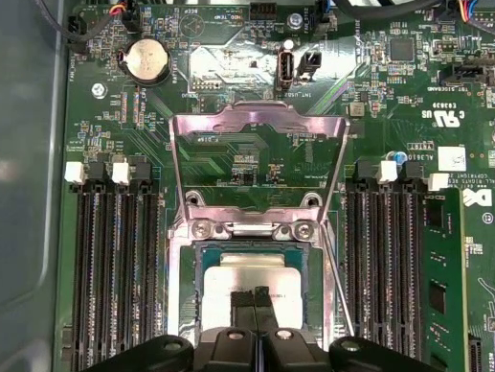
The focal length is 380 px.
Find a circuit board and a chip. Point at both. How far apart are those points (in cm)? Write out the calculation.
Circuit board: pixel (430, 95), depth ≈ 18.1 cm
Chip: pixel (400, 47), depth ≈ 18.4 cm
Offset across the image ≈ 2.7 cm
Depth offset = 18.4 - 18.1 = 0.3 cm
Distance = sqrt(offset across the image^2 + depth offset^2) = sqrt(2.7^2 + 0.3^2) = 2.7 cm
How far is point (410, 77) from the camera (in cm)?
18.2
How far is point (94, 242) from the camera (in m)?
0.175
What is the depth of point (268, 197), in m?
0.178
